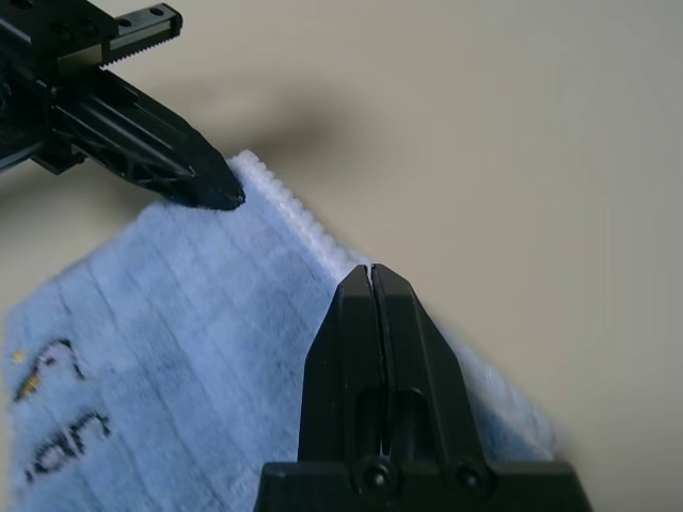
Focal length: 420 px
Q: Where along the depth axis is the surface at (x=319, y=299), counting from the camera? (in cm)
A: roughly 14.8 centimeters
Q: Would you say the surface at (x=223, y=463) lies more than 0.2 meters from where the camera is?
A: no
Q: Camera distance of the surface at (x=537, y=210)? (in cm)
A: roughly 18.4 centimeters
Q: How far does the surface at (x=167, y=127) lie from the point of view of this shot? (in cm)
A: roughly 17.7 centimeters
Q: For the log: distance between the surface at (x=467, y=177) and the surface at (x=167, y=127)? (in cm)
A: roughly 13.6 centimeters
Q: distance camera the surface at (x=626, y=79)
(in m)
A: roughly 0.203 meters
